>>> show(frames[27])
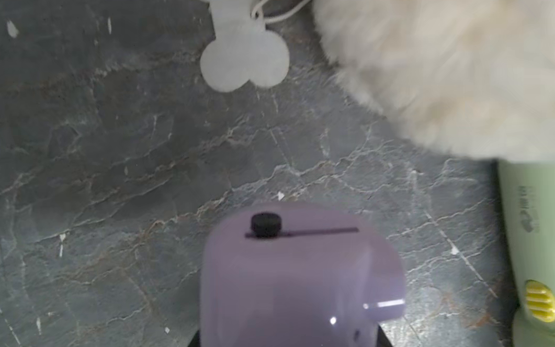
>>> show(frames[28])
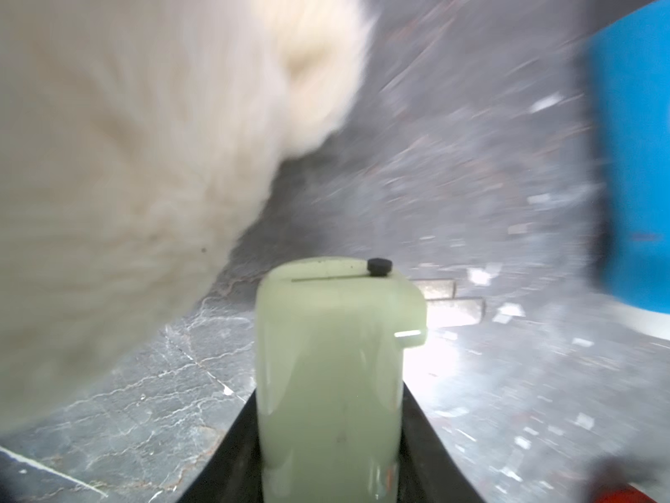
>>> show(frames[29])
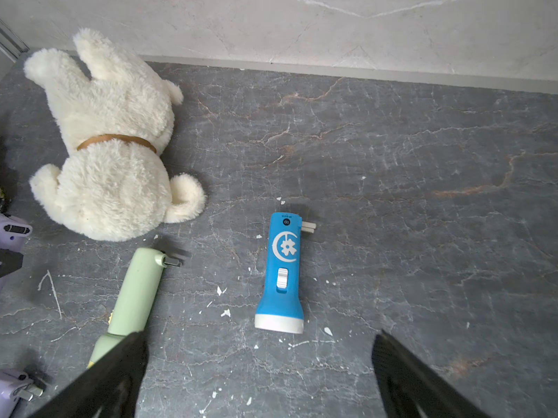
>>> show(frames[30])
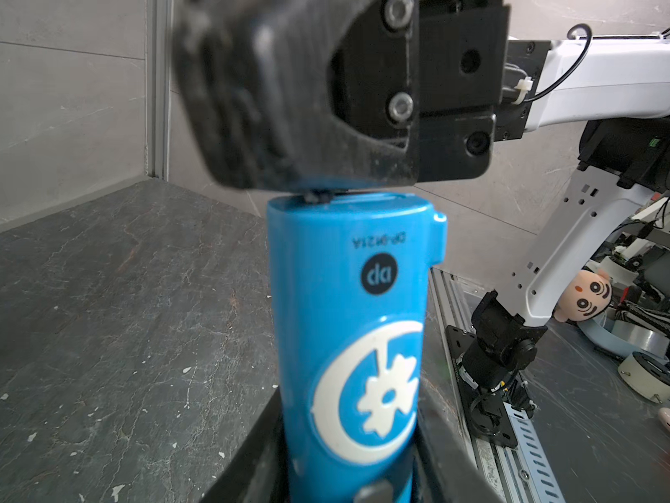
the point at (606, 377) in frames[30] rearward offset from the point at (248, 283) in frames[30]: 8 cm.
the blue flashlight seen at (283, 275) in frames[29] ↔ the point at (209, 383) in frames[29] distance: 13 cm.
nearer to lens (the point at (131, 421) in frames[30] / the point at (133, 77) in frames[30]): The point at (131, 421) in frames[30].
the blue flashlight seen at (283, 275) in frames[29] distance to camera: 23 cm.
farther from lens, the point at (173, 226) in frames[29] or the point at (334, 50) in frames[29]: The point at (334, 50) in frames[29].
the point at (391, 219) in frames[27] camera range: 17 cm.
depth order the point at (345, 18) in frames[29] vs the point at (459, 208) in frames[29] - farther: The point at (345, 18) in frames[29].
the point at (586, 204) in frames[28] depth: 13 cm.
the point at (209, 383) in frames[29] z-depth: 24 cm.
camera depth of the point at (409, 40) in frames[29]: 34 cm.
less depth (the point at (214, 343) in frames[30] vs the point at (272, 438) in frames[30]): The point at (272, 438) in frames[30].
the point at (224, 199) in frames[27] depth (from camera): 15 cm.
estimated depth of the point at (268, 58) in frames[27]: 15 cm.
